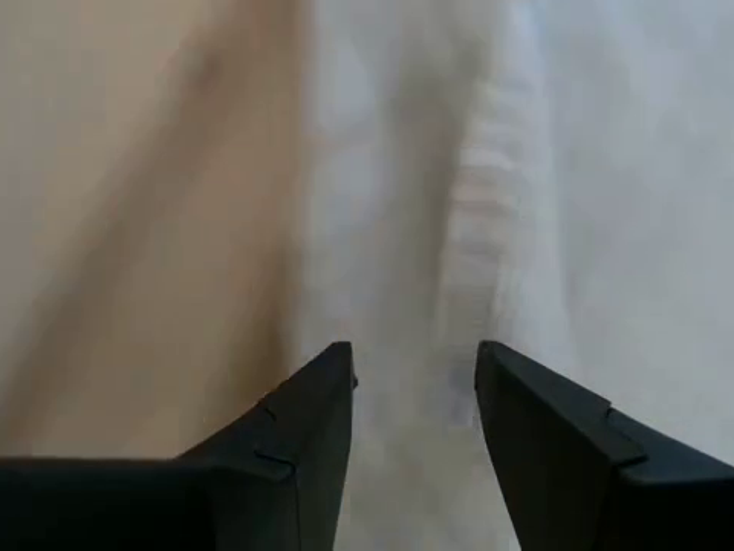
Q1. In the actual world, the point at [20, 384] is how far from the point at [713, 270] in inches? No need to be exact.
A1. 8

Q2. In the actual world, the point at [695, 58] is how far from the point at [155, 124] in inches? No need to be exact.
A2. 6

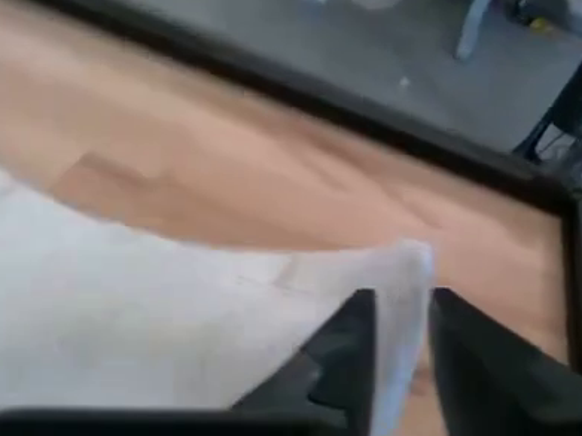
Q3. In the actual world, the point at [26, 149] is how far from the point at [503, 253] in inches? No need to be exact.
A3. 10

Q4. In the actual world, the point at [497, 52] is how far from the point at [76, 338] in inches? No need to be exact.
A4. 91

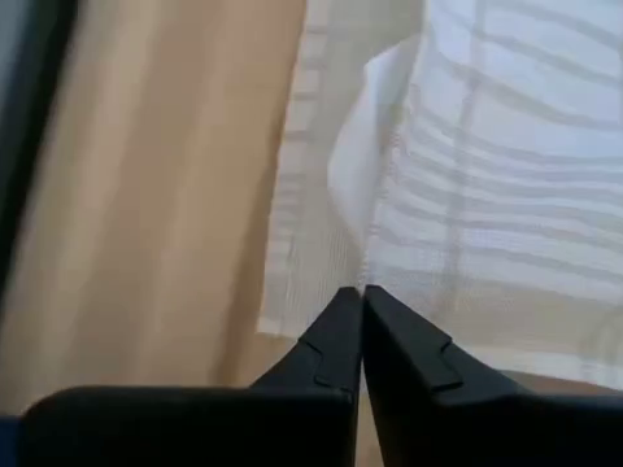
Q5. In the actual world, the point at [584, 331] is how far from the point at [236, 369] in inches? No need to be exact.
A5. 6

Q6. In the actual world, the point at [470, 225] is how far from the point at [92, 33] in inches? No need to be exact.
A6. 9

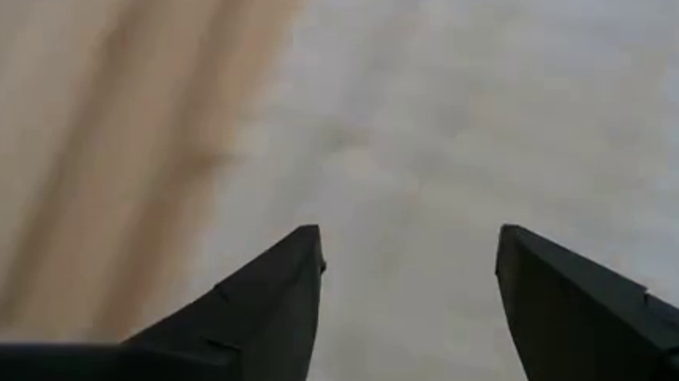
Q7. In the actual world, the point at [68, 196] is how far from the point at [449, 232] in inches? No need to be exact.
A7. 7

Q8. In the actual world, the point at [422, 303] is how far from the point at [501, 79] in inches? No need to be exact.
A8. 4

